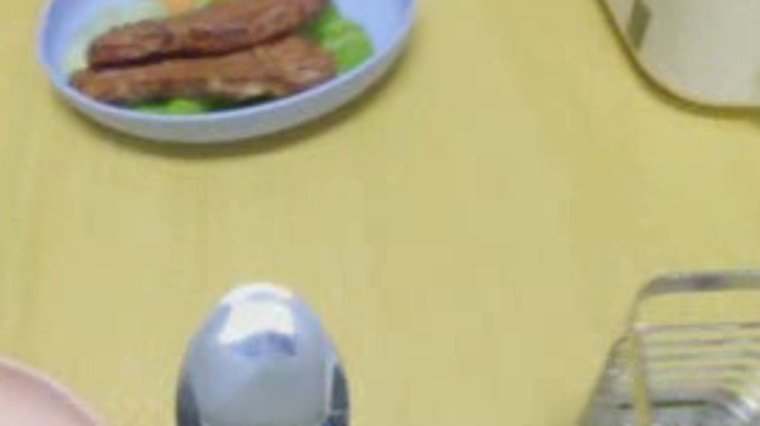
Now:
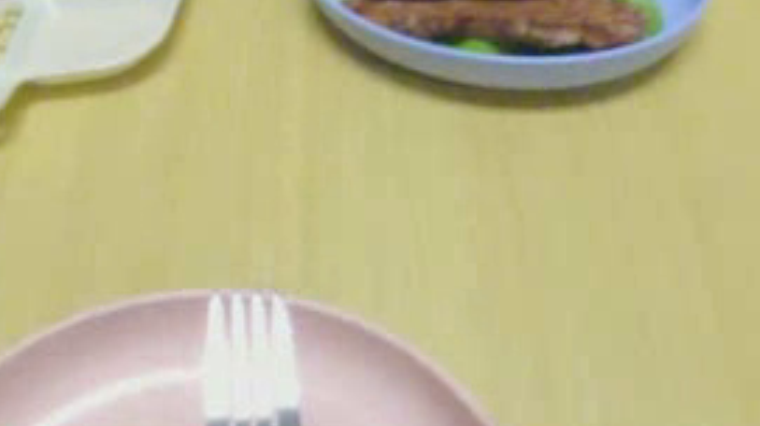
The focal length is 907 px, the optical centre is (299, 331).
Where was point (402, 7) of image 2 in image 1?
[117, 75]
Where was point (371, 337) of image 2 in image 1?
[40, 385]
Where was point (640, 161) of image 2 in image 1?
[330, 198]
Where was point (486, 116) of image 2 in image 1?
[193, 169]
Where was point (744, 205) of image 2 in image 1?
[429, 231]
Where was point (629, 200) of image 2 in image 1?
[312, 237]
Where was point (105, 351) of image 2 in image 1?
out of view
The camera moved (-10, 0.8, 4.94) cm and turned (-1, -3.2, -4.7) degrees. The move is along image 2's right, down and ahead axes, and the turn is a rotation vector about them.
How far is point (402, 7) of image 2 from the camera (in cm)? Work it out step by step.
Same point in image 1: (117, 75)
Lens distortion: too large to triangulate
Depth ≈ 37.7 cm
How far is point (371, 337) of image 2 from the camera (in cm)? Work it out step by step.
Same point in image 1: (40, 385)
Lens distortion: too large to triangulate
Depth ≈ 27.8 cm
